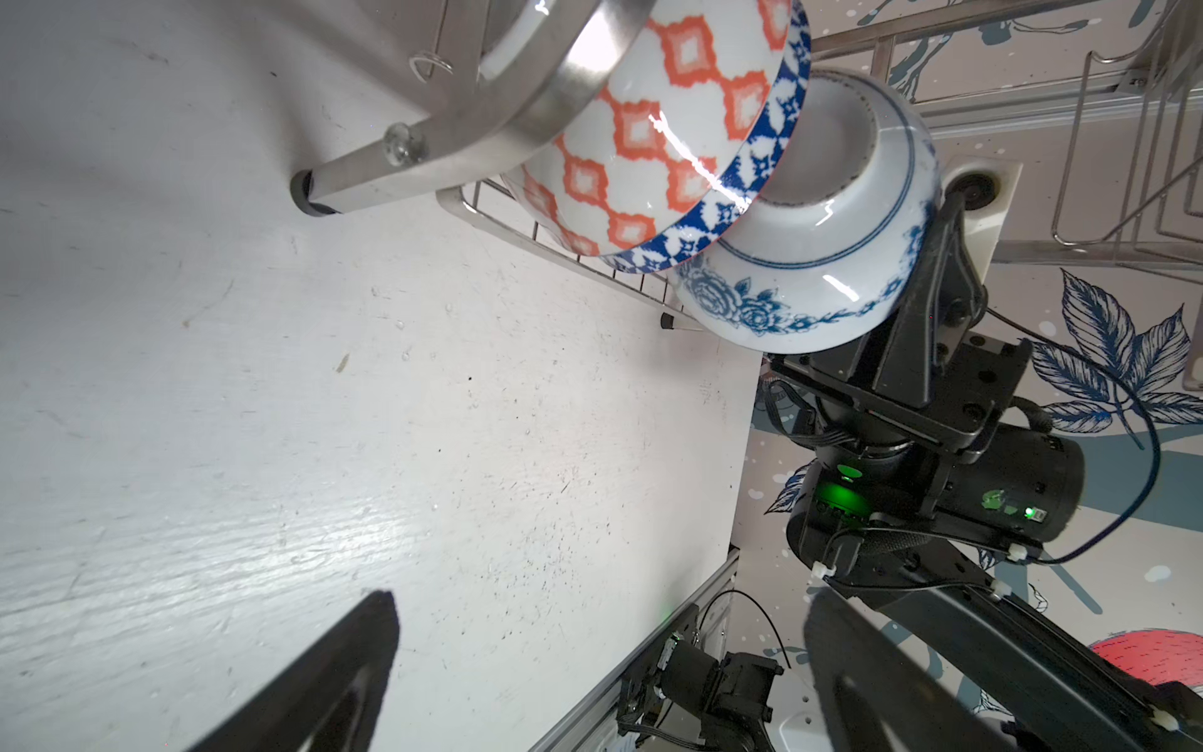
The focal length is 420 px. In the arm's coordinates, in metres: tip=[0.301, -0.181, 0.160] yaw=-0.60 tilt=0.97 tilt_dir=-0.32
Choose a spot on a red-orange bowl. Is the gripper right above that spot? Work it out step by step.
Red-orange bowl: pixel (651, 130)
Spot straight below the gripper: (304, 447)
Gap right in the picture ≈ 0.046 m
Gap up in the picture ≈ 0.103 m
Picture right, in the arm's axes = (cos(yaw), sin(yaw)) = (cos(-0.60), sin(-0.60)) = (0.825, -0.565)
Picture up, in the arm's axes = (-sin(yaw), cos(yaw)) = (0.565, 0.825)
Move = gap right × picture right + gap up × picture up = 0.046 × (0.825, -0.565) + 0.103 × (0.565, 0.825) = (0.096, 0.059) m
New position = tip + move = (0.301, -0.181) + (0.096, 0.059) = (0.397, -0.122) m
Distance to move = √(0.096² + 0.059²) = 0.113 m
Lined up (within 0.02 m)? 0.113 ≥ 0.02, so no
